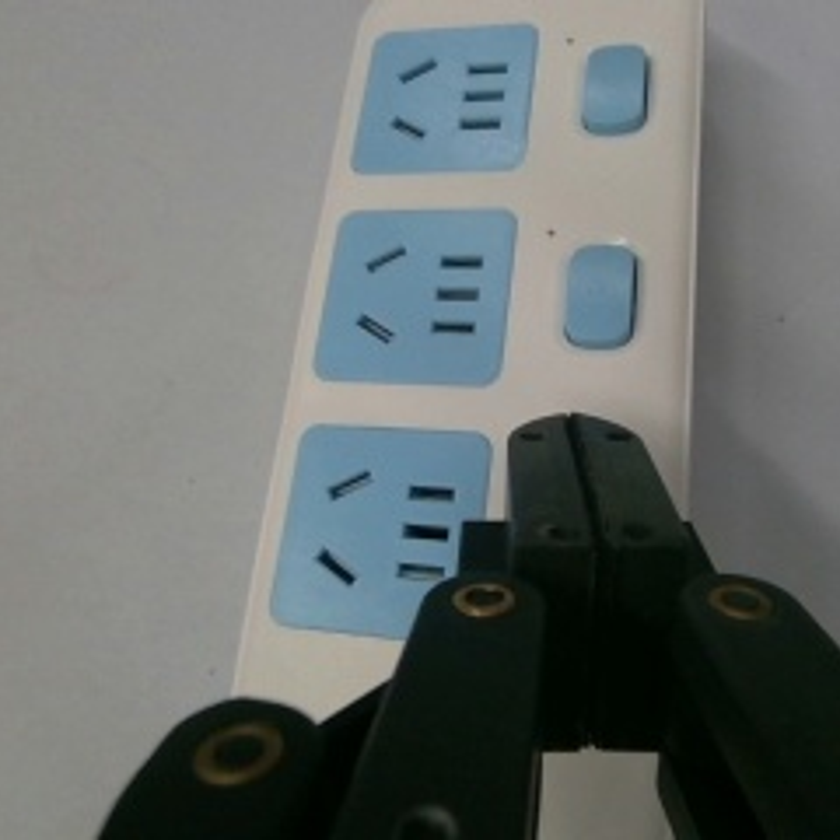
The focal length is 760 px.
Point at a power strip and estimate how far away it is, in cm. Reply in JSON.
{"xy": [502, 281], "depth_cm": 13.3}
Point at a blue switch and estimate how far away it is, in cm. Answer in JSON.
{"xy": [617, 85], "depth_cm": 13.8}
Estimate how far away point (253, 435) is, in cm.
16.7
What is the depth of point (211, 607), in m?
0.158
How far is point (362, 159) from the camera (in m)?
0.146
